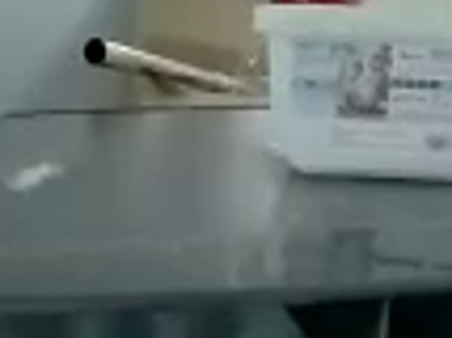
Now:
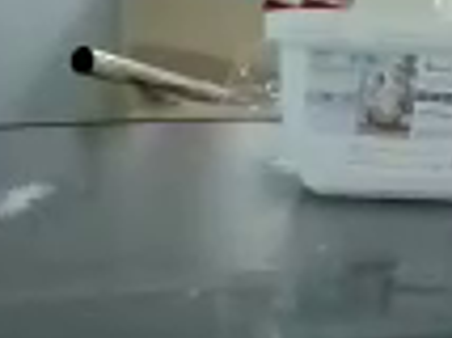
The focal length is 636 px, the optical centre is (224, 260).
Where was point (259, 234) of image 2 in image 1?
[251, 208]
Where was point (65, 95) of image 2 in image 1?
[78, 84]
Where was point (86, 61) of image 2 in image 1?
[99, 52]
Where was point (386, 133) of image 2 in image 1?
[364, 116]
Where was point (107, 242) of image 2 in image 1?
[108, 211]
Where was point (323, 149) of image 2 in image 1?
[308, 133]
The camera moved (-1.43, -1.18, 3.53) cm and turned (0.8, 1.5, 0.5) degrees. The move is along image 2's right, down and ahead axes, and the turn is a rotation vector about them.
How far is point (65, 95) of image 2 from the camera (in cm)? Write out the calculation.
In image 1: (78, 84)
Lens distortion: too large to triangulate
Depth ≈ 149.9 cm
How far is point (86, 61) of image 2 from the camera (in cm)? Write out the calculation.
In image 1: (99, 52)
Lens distortion: too large to triangulate
Depth ≈ 75.3 cm
